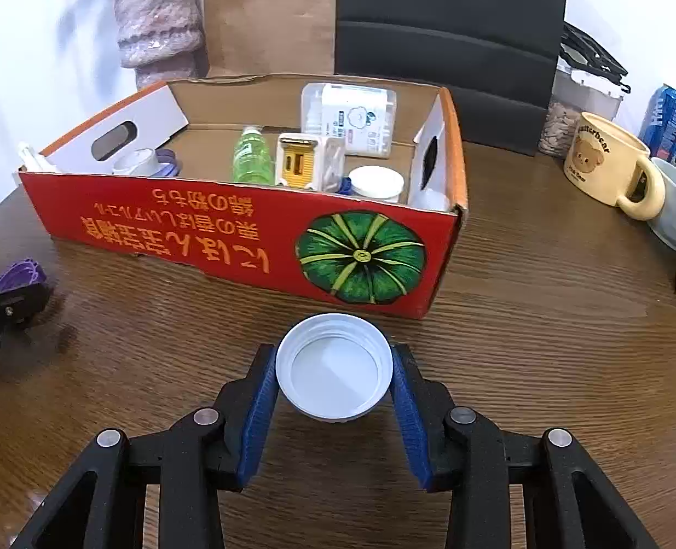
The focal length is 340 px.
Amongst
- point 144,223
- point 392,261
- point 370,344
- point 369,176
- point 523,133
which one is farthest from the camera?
point 523,133

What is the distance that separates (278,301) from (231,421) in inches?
4.31

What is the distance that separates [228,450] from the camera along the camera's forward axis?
6.5 cm

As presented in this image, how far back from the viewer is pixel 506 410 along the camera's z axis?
135 mm

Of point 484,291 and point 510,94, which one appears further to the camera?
point 510,94

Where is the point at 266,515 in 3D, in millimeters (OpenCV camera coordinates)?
(-27, 94, 103)

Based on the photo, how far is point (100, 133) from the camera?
0.247 m

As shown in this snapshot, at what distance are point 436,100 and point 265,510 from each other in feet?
1.081

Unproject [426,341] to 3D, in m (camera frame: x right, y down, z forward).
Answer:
(0.044, 0.034, 0.163)

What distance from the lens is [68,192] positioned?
165 mm

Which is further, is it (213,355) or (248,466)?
(213,355)

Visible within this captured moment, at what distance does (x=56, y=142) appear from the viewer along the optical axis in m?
0.202

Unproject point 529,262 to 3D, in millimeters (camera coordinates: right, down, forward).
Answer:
(133, -7, 207)

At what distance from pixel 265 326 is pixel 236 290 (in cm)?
3.1

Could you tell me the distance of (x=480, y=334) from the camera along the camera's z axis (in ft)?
0.545

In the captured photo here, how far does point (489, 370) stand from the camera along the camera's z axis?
0.151 m

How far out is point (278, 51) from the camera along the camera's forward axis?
0.353m

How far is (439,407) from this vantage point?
7.9 centimetres

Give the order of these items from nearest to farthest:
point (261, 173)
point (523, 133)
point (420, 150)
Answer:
point (261, 173) < point (420, 150) < point (523, 133)

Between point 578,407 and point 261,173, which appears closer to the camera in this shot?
point 578,407

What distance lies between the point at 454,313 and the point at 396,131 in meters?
0.216

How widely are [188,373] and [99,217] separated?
12.2 centimetres

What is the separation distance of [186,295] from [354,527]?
14.9 centimetres
